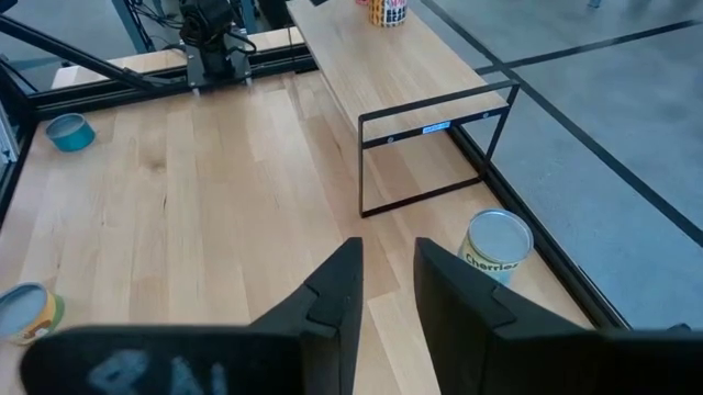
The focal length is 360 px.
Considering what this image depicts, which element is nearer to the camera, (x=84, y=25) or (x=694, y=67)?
(x=694, y=67)

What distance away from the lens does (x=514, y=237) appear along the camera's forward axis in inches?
15.07

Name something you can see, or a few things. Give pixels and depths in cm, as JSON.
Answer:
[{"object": "cream can", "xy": [495, 247], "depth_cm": 37.6}]

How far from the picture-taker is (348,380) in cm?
7.8

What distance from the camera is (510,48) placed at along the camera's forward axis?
2457 millimetres

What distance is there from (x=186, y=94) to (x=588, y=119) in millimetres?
2094

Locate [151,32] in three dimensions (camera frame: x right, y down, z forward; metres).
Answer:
(-1.290, -1.046, 2.243)

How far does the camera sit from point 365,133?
41.4 cm

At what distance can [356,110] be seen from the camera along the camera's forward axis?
441 millimetres

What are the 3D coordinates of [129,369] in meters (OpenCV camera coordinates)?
(-0.021, 0.017, 0.033)

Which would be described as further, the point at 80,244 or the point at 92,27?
the point at 92,27

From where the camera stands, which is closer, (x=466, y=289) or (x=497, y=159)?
(x=466, y=289)

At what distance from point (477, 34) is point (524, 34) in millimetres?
350

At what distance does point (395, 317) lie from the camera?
42.5cm

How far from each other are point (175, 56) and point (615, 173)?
192.8 centimetres

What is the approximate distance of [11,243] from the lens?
0.503 metres

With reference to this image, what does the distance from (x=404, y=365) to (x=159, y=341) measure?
0.407 meters

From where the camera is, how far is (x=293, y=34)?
33.62 inches
